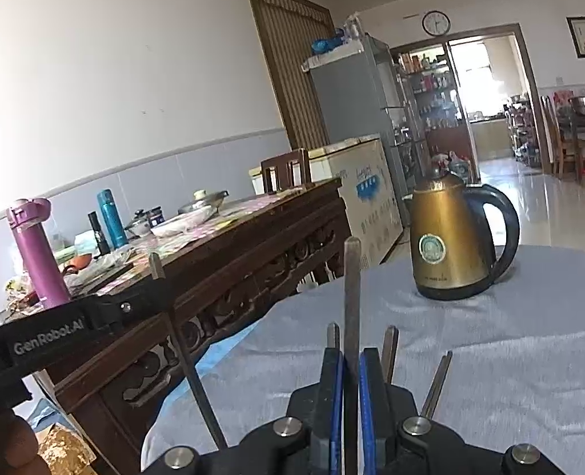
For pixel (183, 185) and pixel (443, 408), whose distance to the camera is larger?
pixel (183, 185)
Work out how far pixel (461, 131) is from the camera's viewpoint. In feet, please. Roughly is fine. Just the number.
14
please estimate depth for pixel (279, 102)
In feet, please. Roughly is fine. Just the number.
9
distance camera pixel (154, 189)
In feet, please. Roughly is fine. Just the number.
6
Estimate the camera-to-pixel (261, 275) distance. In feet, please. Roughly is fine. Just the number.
3
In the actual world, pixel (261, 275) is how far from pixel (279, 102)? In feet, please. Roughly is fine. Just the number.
8
